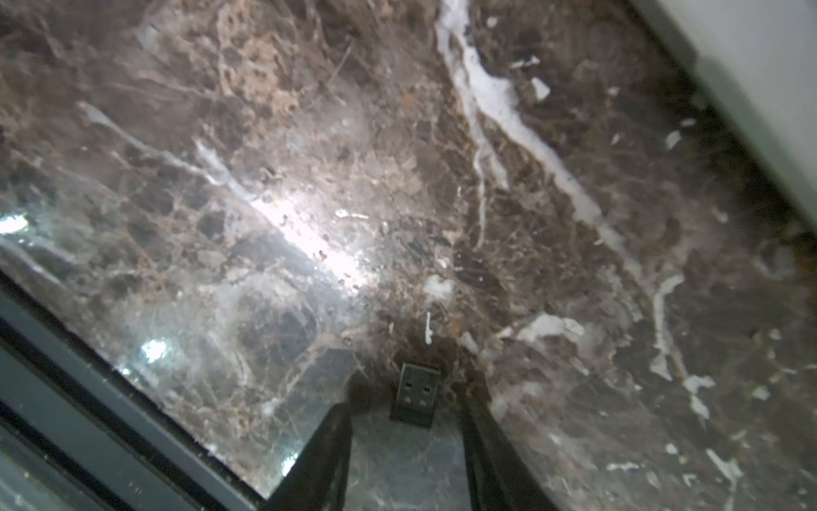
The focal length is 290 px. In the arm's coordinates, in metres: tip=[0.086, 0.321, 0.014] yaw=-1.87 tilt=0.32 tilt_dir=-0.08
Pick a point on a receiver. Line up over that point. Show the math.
Receiver: pixel (415, 394)
Spot straight below the gripper: (409, 416)
Offset right in the picture: about 0.002 m
Offset up in the picture: about 0.007 m
Picture right, in the arm's axes = (cos(yaw), sin(yaw)) = (cos(-1.87), sin(-1.87)) = (-0.295, -0.956)
Picture up, in the arm's axes = (-sin(yaw), cos(yaw)) = (0.956, -0.295)
Move = offset right * picture right + offset up * picture up = 0.002 * (-0.295, -0.956) + 0.007 * (0.956, -0.295) = (0.006, -0.004) m
Target = tip + move = (0.086, 0.321) + (0.006, -0.004) = (0.092, 0.317) m
Distance to move = sqrt(0.006^2 + (-0.004)^2) = 0.007 m
Lined up already (within 0.02 m)? 0.007 < 0.02, so yes
